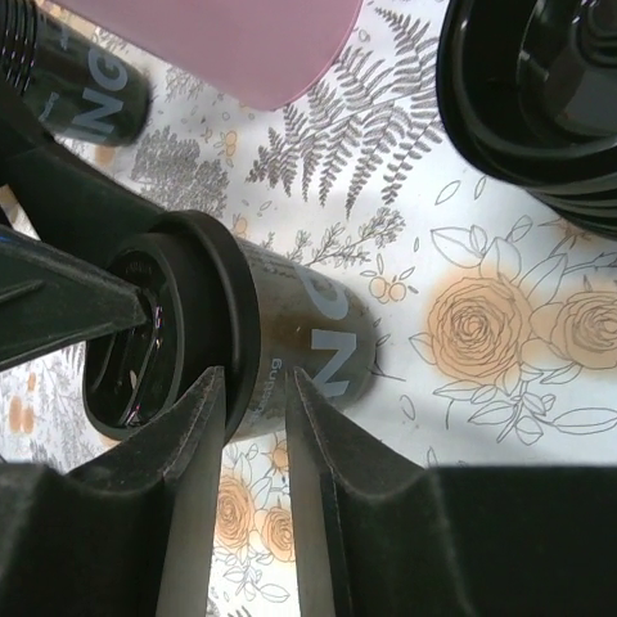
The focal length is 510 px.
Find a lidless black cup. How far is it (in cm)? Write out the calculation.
Location: (229, 305)
Endpoints: (230, 233), (230, 438)
Apparent span = 438 - 233 = 205 px
Real span ~ 6.5 cm
Distance = focal length * real span / apparent span = 510 * 6.5 / 205 = 16.2 cm
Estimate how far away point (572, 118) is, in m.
0.118
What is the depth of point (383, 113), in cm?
23.5
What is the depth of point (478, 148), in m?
0.124
